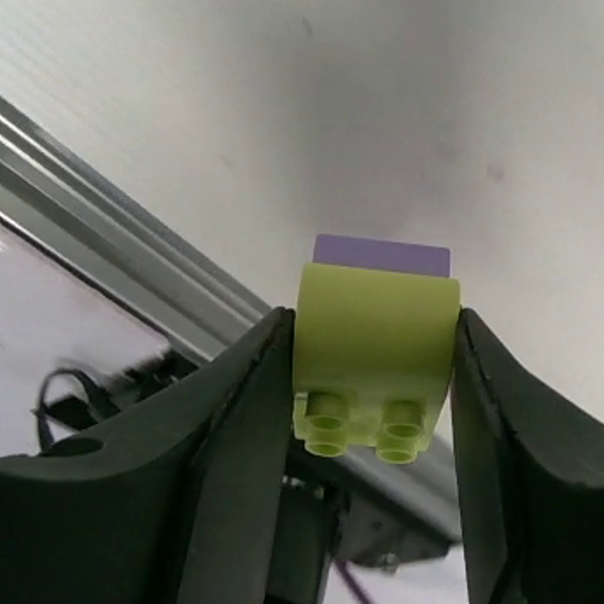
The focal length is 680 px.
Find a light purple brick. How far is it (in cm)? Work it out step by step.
Pixel: (366, 253)
Endpoints: (316, 248), (448, 262)
Apparent size = sqrt((448 - 316)^2 + (262 - 248)^2) = 133 px
True size ≈ 3.0 cm
Distance = focal length * true size / apparent size = 680 * 3.0 / 133 = 15.3 cm
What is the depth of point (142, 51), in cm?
18.0
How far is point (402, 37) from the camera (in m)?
0.17
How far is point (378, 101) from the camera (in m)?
0.18
